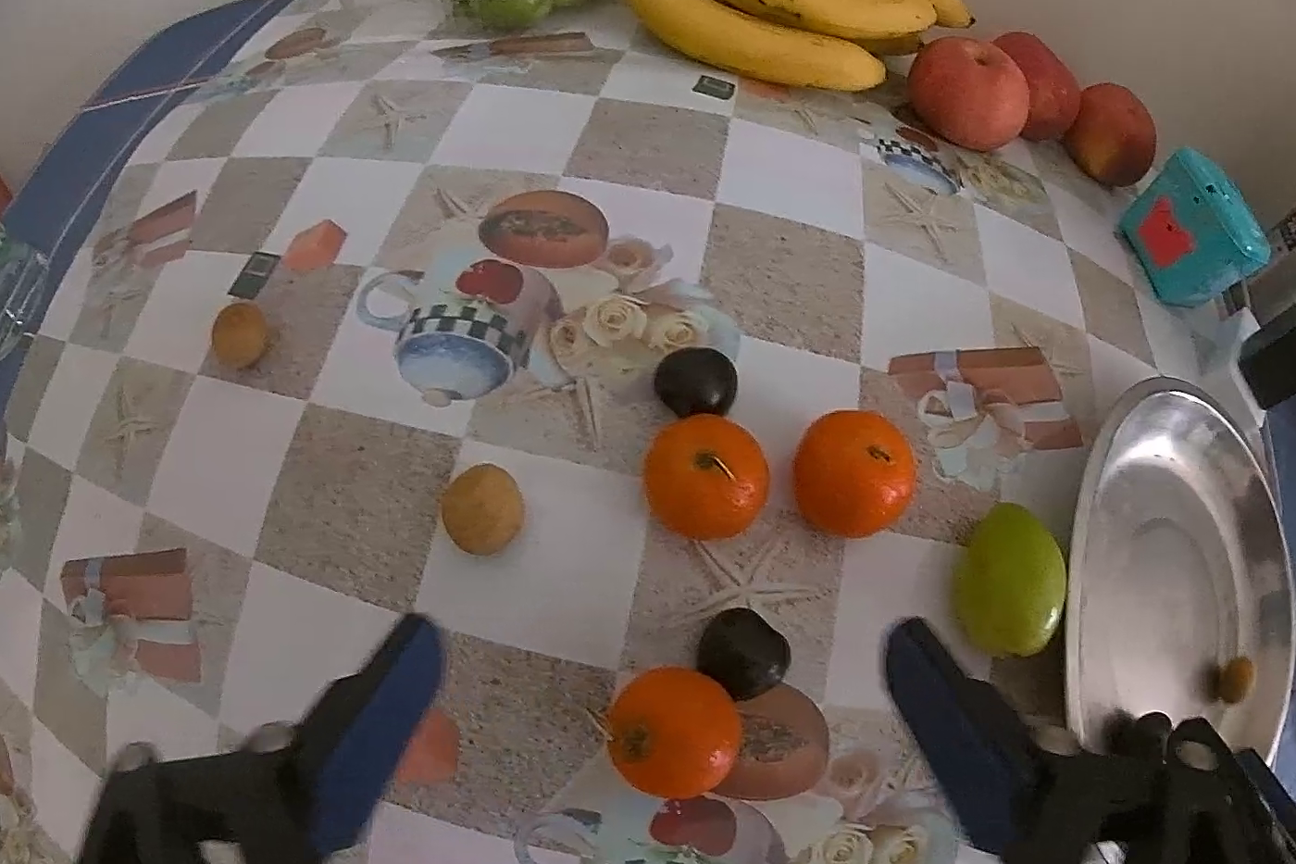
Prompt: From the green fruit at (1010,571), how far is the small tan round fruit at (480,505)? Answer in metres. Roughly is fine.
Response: 0.16

